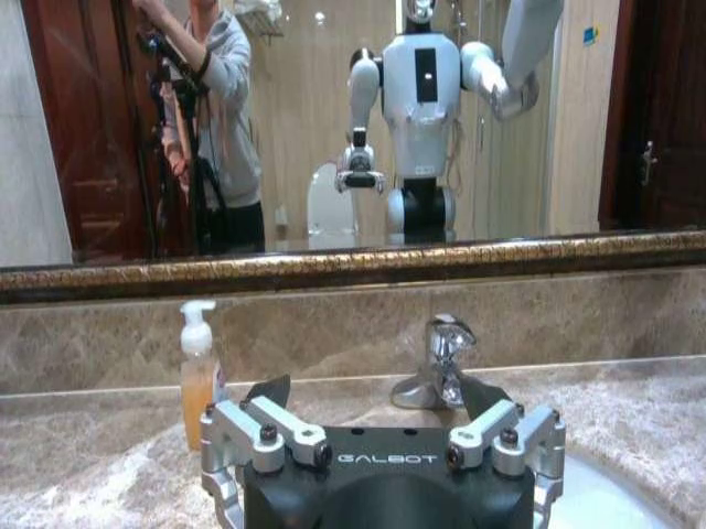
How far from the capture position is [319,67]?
1.835 metres

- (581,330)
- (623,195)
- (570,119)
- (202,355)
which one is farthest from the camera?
(570,119)

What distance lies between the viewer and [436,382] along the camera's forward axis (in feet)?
1.422

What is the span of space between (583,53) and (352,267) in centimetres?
147.2

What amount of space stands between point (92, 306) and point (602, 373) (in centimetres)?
71.6

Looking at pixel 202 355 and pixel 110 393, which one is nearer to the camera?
pixel 202 355

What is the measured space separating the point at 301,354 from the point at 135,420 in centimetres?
22.1

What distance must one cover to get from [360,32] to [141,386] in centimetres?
172.1

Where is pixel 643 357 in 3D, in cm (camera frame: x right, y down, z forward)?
(42.1, 10.0, 52.3)

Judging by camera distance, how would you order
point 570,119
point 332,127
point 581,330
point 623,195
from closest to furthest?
point 581,330, point 623,195, point 570,119, point 332,127

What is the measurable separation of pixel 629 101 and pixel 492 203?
902 mm

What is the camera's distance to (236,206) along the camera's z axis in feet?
4.172

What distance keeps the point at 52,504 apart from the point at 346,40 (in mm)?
1845

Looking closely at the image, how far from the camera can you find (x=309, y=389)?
505 millimetres

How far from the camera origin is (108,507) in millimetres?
350

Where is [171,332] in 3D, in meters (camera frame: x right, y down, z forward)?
(-0.262, 0.069, 0.504)

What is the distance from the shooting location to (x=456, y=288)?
0.494 meters

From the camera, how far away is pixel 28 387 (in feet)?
1.709

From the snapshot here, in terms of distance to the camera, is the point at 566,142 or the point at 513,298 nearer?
the point at 513,298

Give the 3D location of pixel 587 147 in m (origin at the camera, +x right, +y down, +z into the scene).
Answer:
(0.924, -0.361, 1.433)

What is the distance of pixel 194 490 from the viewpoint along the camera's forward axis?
0.363 metres

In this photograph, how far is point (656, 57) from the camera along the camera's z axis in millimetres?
1157

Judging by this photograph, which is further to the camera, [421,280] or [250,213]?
[250,213]
